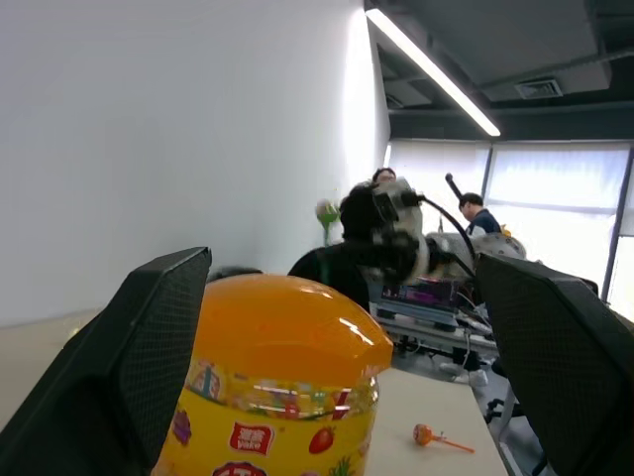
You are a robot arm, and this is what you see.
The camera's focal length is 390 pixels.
1. Would the spot at (329,447) be farther from the viewpoint than the spot at (524,272)? Answer yes or no.
yes
2. Is the spot at (361,334) located more distant from the camera compared to the spot at (168,293)? Answer yes or no.
yes
3. For the spot at (275,377) and the spot at (384,353), whose distance to the camera is larger?
the spot at (384,353)
4. Judging from the image, how far is the spot at (361,334) from the spot at (168,293)?
13.7 cm
5. Give an estimate of the distance between the spot at (275,377) and the spot at (329,447).
4.3 cm
6. Give an estimate of the distance between the spot at (524,272) and the spot at (384,353).
13.6 cm
